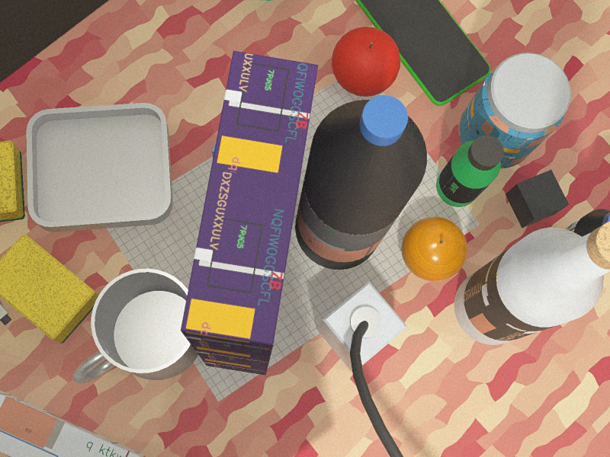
- Okay, how far behind the bottle located at 470,170 does the surface at 457,68 sit?
a) 6.7 inches b) 4.6 inches c) 9.8 inches d) 14.3 inches
- b
- Estimate the distance between the camera and the cube located at 537,199.
a) 67.2 inches b) 32.6 inches c) 15.8 inches d) 138.9 inches
- b
- Distance between the sponge located at 44,289 and the surface at 457,68 please
a) 39.4 inches b) 9.0 inches c) 18.8 inches
- c
- Where along the depth axis is the sponge located at 44,289, counting from the camera?
a) 10.6 inches b) 18.0 inches c) 30.5 inches d) 6.2 inches
- c
- How far from the camera would you say the surface at 24,203 is?
a) 57.4 inches b) 32.8 inches
- b
